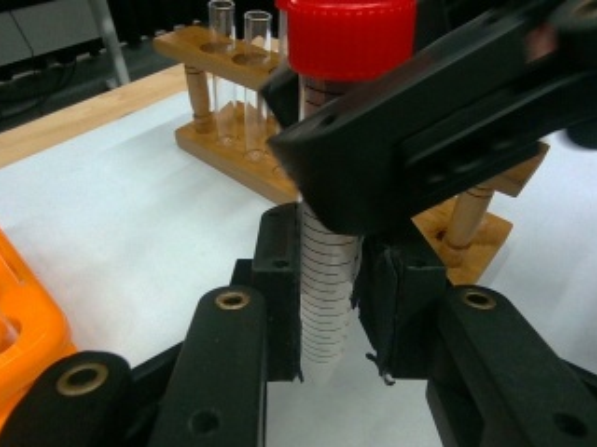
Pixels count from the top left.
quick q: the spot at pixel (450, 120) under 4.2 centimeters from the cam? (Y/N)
N
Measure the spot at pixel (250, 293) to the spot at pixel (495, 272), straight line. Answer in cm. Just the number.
20.2
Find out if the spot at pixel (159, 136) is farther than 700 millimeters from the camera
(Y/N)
N
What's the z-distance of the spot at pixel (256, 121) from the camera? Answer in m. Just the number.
0.303
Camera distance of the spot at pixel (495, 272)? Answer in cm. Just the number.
23.3
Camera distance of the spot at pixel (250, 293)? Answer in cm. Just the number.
7.2
